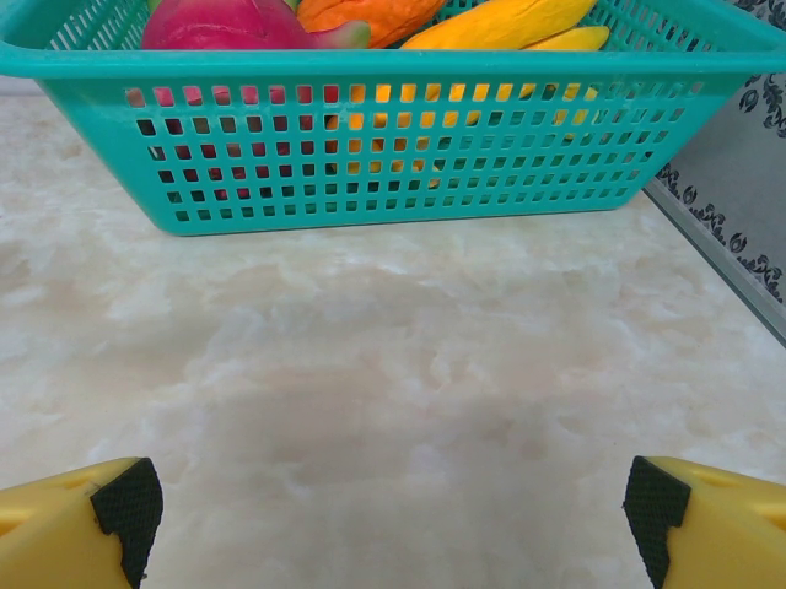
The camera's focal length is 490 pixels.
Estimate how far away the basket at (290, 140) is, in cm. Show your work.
Physical size ≈ 29.1 cm
Edge pixels: (66, 117), (708, 117)
Size in pixels = 708 − 66 = 642 px
Distance from the camera = focal length × physical size / size in pixels = 490 × 29.1 / 642 = 22.2 cm
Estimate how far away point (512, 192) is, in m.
0.269
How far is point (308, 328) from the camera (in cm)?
22.2
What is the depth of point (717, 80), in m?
0.217
